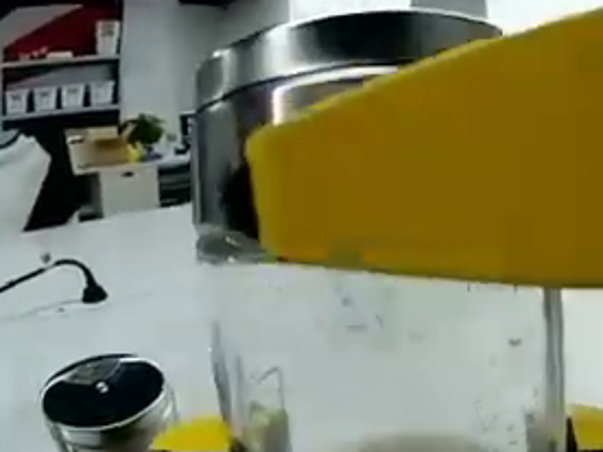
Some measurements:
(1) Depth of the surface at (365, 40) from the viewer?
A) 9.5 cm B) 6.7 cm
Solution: B) 6.7 cm
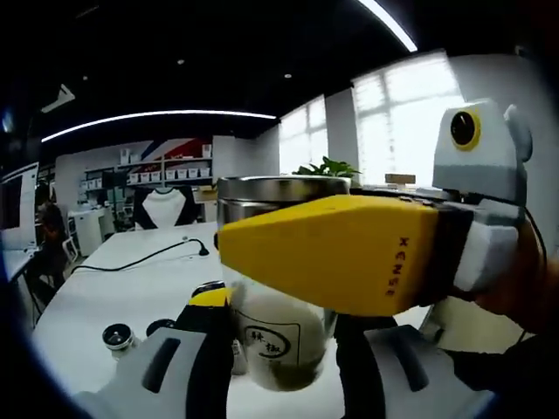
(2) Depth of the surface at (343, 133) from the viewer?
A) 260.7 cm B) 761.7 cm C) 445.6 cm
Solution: A) 260.7 cm
